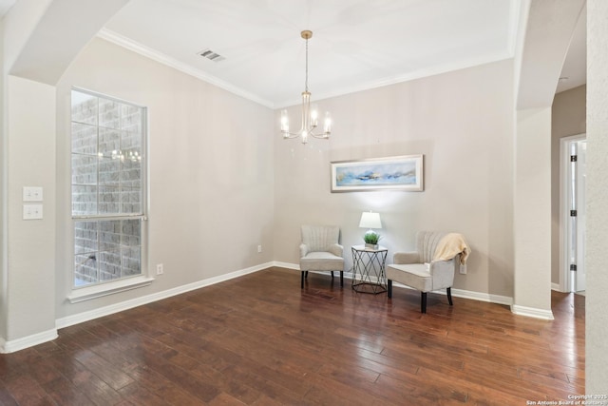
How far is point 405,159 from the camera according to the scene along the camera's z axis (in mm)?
4062

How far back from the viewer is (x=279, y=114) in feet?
17.7

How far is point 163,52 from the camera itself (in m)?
3.53

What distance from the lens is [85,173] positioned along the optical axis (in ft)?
10.1

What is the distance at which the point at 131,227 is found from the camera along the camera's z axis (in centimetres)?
348

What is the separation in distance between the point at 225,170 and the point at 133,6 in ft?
7.60

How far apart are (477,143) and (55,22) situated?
14.0 ft

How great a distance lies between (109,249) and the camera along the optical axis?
3295 mm

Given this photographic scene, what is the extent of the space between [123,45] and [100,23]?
1.34 m

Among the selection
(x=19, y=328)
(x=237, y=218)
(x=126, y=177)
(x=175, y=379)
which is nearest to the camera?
(x=175, y=379)

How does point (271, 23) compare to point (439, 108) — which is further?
point (439, 108)

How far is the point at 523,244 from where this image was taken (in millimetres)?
3146

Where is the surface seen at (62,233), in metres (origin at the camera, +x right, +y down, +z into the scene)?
(-2.40, 0.30, 2.85)

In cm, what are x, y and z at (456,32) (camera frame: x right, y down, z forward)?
(164, -182, 309)

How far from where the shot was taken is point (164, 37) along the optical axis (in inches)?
125

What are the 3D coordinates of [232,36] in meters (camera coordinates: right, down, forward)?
(-0.79, -1.83, 3.16)

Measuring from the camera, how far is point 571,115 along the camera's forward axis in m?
3.91

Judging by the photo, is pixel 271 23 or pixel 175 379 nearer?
pixel 175 379

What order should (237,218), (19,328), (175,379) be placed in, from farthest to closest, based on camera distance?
(237,218), (19,328), (175,379)

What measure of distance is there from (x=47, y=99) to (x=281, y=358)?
9.99ft

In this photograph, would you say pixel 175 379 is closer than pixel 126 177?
Yes

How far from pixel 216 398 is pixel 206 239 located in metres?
2.64

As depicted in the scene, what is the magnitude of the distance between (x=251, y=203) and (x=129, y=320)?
252 cm
